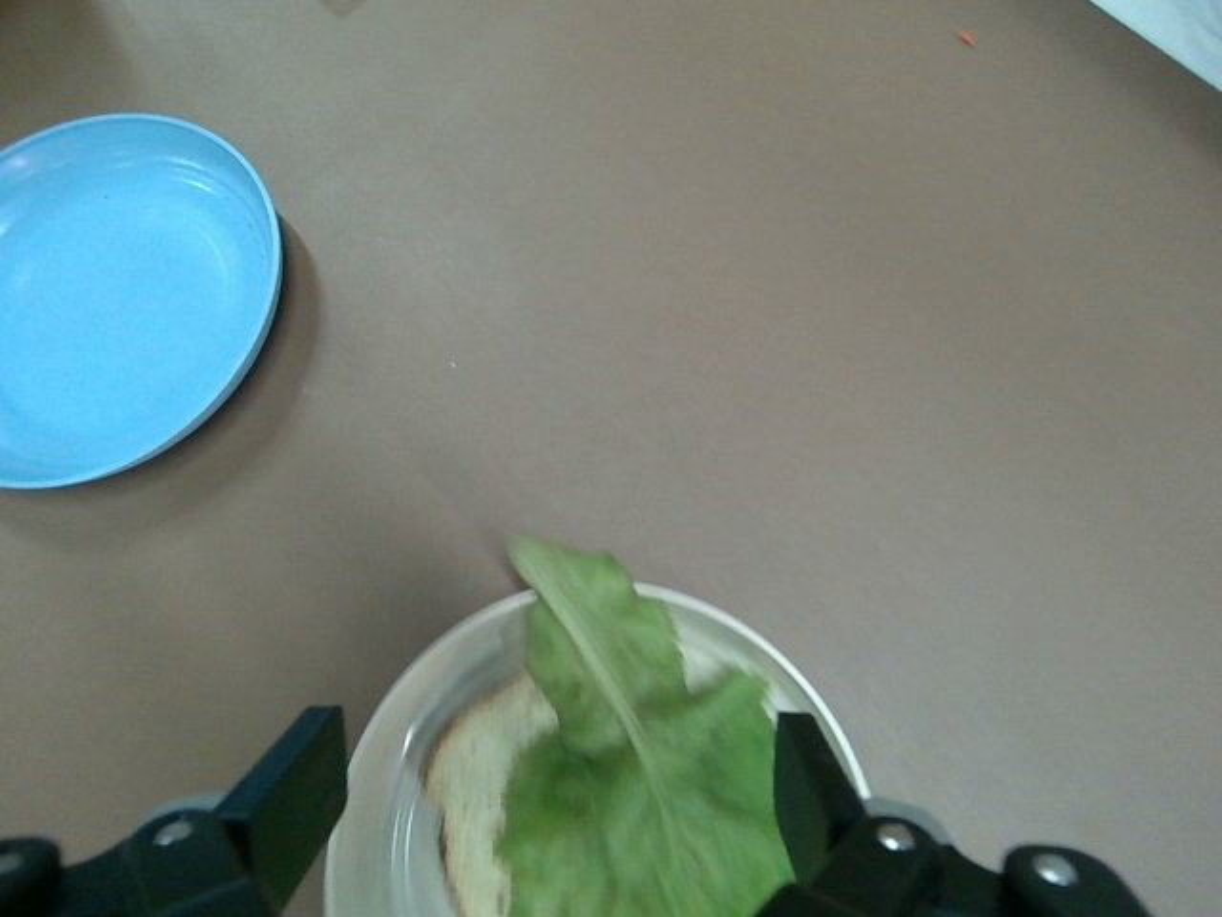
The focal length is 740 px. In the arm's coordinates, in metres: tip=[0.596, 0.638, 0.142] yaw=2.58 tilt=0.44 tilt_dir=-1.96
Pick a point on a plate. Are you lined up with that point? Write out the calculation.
Plate: at (138, 224)
Spot straight below the gripper: (609, 719)
Error right in the image ≈ -0.243 m
Error up in the image ≈ 0.246 m
Image right, in the arm's axes = (cos(yaw), sin(yaw)) = (cos(2.58), sin(2.58)) = (-0.846, 0.533)
Image up, in the arm's axes = (-sin(yaw), cos(yaw)) = (-0.533, -0.846)
Move = error right × image right + error up × image up = -0.243 × (-0.846, 0.533) + 0.246 × (-0.533, -0.846) = (0.074, -0.338) m
Target = tip + move = (0.596, 0.638) + (0.074, -0.338) = (0.670, 0.300) m
Distance to move = √(0.074² + (-0.338)²) = 0.346 m
Lined up (within 0.02 m)? 0.346 ≥ 0.02, so no
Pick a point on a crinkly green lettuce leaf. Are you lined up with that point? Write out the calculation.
Crinkly green lettuce leaf: at (638, 807)
Spot straight below the gripper: (609, 719)
Error right in the image ≈ 0.009 m
Error up in the image ≈ -0.030 m
Image right, in the arm's axes = (cos(yaw), sin(yaw)) = (cos(2.58), sin(2.58)) = (-0.846, 0.533)
Image up, in the arm's axes = (-sin(yaw), cos(yaw)) = (-0.533, -0.846)
Move = error right × image right + error up × image up = 0.009 × (-0.846, 0.533) + (-0.030) × (-0.533, -0.846) = (0.008, 0.030) m
Target = tip + move = (0.596, 0.638) + (0.008, 0.030) = (0.604, 0.668) m
Distance to move = √(0.008² + 0.030²) = 0.031 m
Lined up (within 0.02 m)? 0.031 ≥ 0.02, so no
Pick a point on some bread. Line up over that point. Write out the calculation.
Bread: at (478, 753)
Spot straight below the gripper: (609, 719)
Error right in the image ≈ -0.053 m
Error up in the image ≈ -0.012 m
Image right, in the arm's axes = (cos(yaw), sin(yaw)) = (cos(2.58), sin(2.58)) = (-0.846, 0.533)
Image up, in the arm's axes = (-sin(yaw), cos(yaw)) = (-0.533, -0.846)
Move = error right × image right + error up × image up = -0.053 × (-0.846, 0.533) + (-0.012) × (-0.533, -0.846) = (0.051, -0.018) m
Target = tip + move = (0.596, 0.638) + (0.051, -0.018) = (0.647, 0.620) m
Distance to move = √(0.051² + (-0.018)²) = 0.054 m
Lined up to begin with (within 0.02 m)? 0.054 ≥ 0.02, so no
